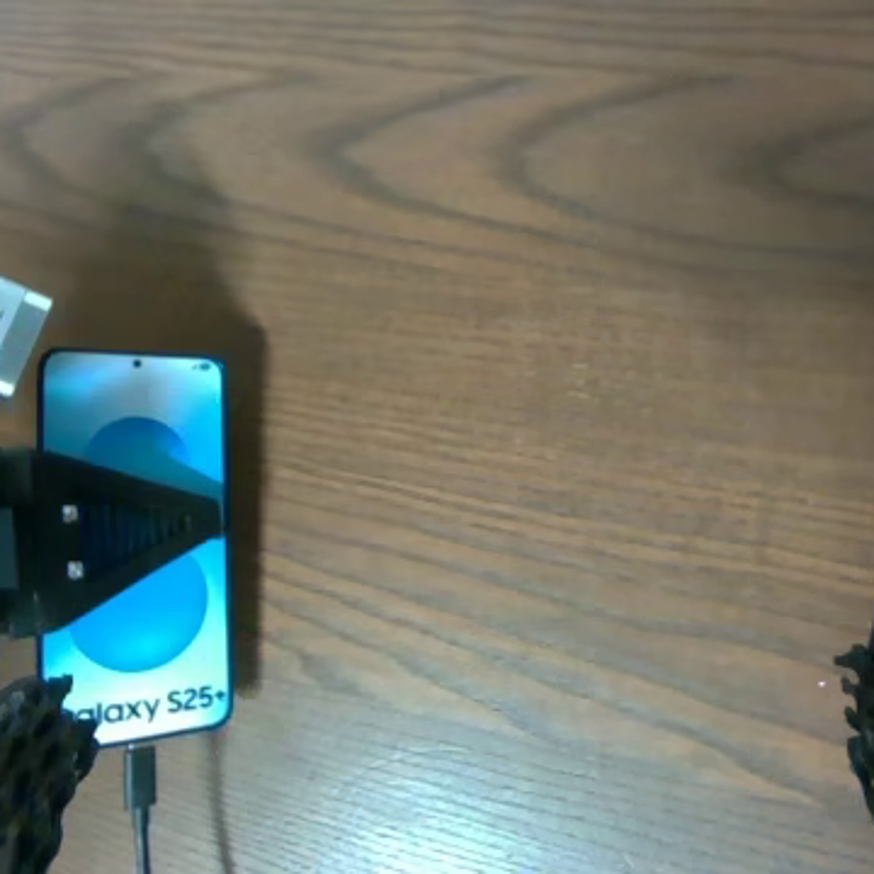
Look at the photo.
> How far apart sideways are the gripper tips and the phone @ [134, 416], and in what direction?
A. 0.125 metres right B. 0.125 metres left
B
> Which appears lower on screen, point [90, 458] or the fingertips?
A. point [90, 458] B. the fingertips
B
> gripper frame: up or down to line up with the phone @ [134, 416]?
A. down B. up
A
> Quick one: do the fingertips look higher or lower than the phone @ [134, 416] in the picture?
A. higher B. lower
B
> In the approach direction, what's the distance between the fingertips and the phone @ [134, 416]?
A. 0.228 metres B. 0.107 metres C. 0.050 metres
A
